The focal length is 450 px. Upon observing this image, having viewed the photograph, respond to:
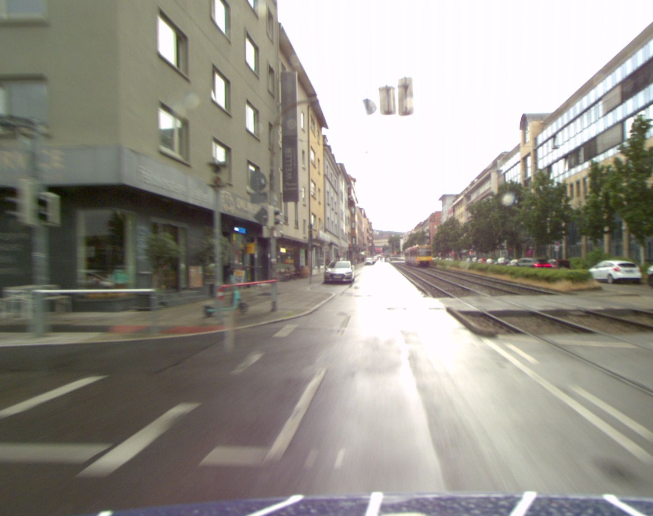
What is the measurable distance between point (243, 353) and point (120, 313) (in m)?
6.57

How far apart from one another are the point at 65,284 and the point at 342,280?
1765cm

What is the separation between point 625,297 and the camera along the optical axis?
15.4 meters

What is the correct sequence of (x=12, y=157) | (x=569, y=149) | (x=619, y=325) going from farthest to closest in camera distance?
(x=569, y=149) → (x=12, y=157) → (x=619, y=325)

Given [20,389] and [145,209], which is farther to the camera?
[145,209]

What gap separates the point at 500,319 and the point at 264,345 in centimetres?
581

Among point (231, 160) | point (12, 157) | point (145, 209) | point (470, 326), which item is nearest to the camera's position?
point (470, 326)

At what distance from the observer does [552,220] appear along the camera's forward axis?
4370 centimetres

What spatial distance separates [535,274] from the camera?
25.2 metres

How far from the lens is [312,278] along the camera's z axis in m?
34.3

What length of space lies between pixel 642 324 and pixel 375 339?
6.40m

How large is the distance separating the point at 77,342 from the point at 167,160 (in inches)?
283

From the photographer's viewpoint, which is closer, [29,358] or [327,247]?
[29,358]

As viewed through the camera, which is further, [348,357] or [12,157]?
[12,157]

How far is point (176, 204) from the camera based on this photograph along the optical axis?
51.1 feet

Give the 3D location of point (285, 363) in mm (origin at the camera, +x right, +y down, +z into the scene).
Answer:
(-620, 1757, 7664)

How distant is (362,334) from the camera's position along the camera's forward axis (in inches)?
404

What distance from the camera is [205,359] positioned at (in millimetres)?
7993

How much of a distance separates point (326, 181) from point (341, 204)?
13694 millimetres

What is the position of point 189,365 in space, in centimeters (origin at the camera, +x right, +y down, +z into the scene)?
(-212, 173, 753)

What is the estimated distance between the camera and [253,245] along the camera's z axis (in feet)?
77.3

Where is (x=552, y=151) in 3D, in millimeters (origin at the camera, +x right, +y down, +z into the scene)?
(27641, -12851, 51921)

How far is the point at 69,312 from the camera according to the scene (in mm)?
13362
